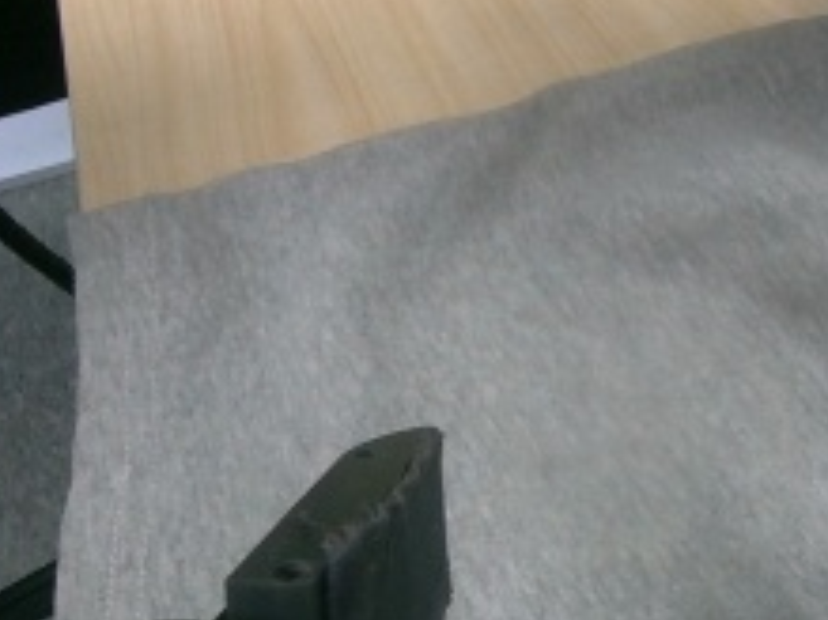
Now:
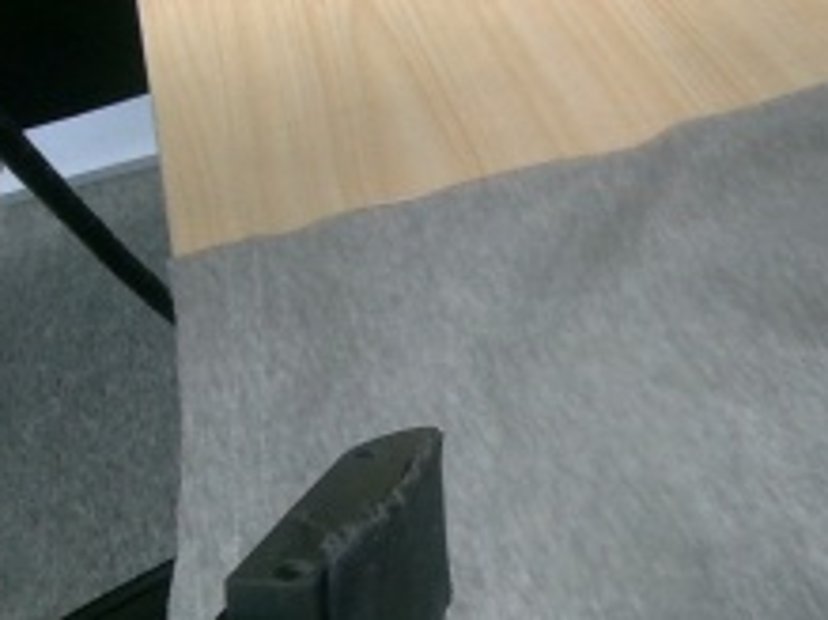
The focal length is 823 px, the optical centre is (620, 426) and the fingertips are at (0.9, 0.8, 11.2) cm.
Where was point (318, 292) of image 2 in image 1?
[210, 245]
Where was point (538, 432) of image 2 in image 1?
[410, 369]
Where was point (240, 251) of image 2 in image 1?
[136, 208]
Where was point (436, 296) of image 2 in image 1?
[320, 246]
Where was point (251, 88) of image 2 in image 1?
[162, 58]
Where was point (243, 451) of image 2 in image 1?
[135, 390]
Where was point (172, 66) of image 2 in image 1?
[87, 38]
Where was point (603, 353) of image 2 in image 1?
[472, 294]
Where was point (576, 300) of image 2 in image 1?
[450, 247]
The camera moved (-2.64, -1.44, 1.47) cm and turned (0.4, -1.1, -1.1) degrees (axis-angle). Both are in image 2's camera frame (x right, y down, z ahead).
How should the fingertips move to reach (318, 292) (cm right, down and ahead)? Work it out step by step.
Same point in image 1: (210, 245)
Lens distortion: small
With the camera's turn undone = (210, 245) rotated by (-0.4, 1.1, 1.1) degrees = (234, 245)
Disparity in x = 234 − 318 = -84 px
Pixels from centre = 234 − 620 = -386 px
Depth = (focal length × move right − pixels from centre × move ahead) ÷ disparity = (823 × (-2.64) − (-386) × 1.47) ÷ (-84) = (-2172.72 − (-567.42)) ÷ (-84) = -1605.3 ÷ (-84) = 19.1 cm
Right of the camera = (x − centre x) × depth ÷ focal length = (318 − 620) × 19.1 ÷ 823 = -7.0 cm
Down from the camera = (y − centre y) × depth ÷ focal length = (292 − 426) × 19.1 ÷ 823 = -3.1 cm
Offset = (right, down, depth) − fingertips = (-7.0, -3.1, 19.1) − (0.9, 0.8, 11.2) = (-7.9, -3.9, 7.9) cm
Between the fingers? no
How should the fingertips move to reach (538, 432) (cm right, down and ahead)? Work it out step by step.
Same point in image 1: (410, 369)
Lens distortion: small
With the camera's turn undone = (410, 369) rotated by (-0.4, 1.1, 1.1) degrees = (428, 371)
Disparity in x = 428 − 538 = -110 px
Pixels from centre = 428 − 620 = -192 px
Depth = (focal length × move right − pixels from centre × move ahead) ÷ disparity = (823 × (-2.64) − (-192) × 1.47) ÷ (-110) = (-2172.72 − (-282.24)) ÷ (-110) = -1890.48 ÷ (-110) = 17.2 cm
Right of the camera = (x − centre x) × depth ÷ focal length = (538 − 620) × 17.2 ÷ 823 = -1.7 cm
Down from the camera = (y − centre y) × depth ÷ focal length = (432 − 426) × 17.2 ÷ 823 = 0.1 cm
Offset = (right, down, depth) − fingertips = (-1.7, 0.1, 17.2) − (0.9, 0.8, 11.2) = (-2.6, -0.7, 6.0) cm
Between the fingers? no
